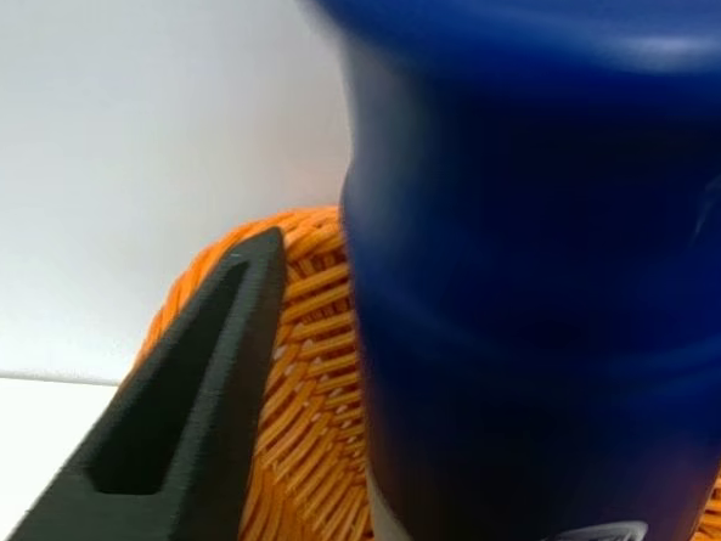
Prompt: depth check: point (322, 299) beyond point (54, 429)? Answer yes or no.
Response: No.

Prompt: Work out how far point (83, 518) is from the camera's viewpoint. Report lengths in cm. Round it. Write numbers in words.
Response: Seven centimetres.

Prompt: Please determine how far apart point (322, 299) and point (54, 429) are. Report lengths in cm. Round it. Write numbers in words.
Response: Twelve centimetres.

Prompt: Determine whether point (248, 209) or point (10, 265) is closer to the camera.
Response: Point (248, 209).

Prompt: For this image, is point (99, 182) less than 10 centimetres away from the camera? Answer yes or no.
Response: No.

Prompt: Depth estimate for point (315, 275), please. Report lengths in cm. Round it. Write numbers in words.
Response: Nineteen centimetres.

